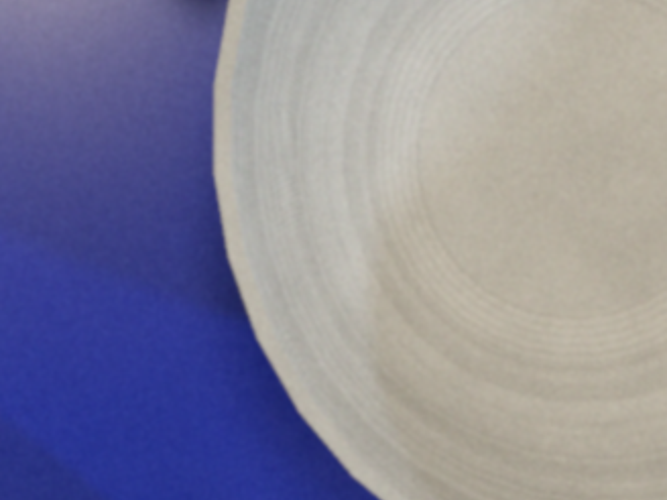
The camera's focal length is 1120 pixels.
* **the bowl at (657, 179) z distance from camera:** 27.7 cm
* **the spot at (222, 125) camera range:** 20.4 cm
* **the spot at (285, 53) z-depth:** 23.3 cm
